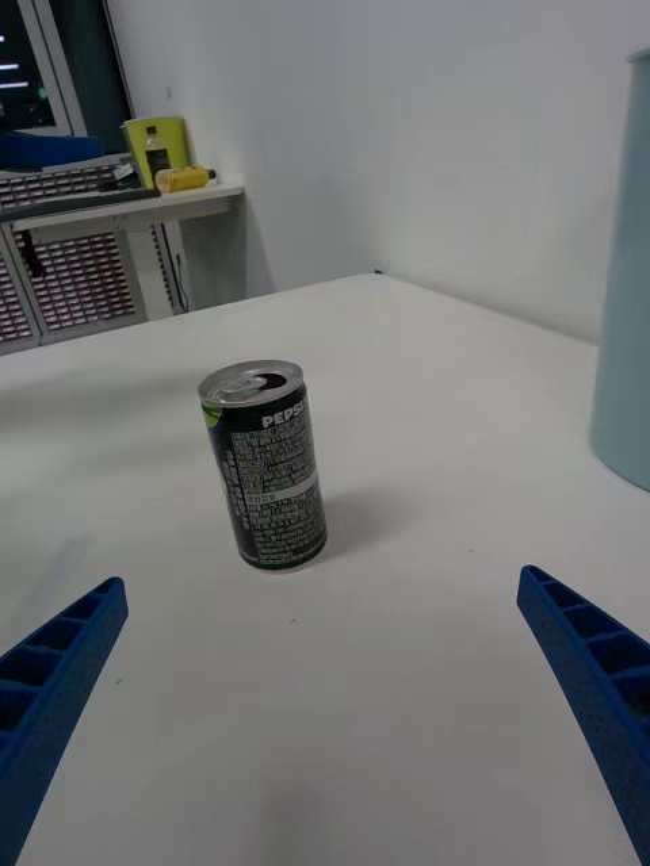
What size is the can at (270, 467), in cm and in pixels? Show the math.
True span ≈ 11.3 cm
Edge pixels: (244, 362), (295, 566)
Span in the image = √((295 - 244)² + (566 - 362)²) = 210 px
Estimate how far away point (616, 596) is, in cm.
24.8
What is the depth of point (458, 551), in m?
0.288
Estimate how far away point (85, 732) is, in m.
0.219
